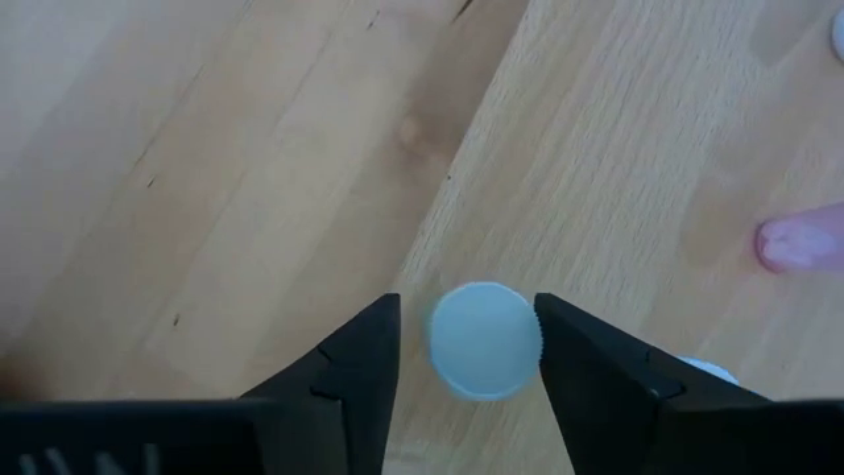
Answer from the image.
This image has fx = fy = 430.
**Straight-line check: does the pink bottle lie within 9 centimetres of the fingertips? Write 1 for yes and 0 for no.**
0

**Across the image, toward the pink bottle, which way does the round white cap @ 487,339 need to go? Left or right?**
right

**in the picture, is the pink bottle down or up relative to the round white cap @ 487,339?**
up

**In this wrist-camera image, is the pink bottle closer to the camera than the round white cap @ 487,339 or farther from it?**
farther

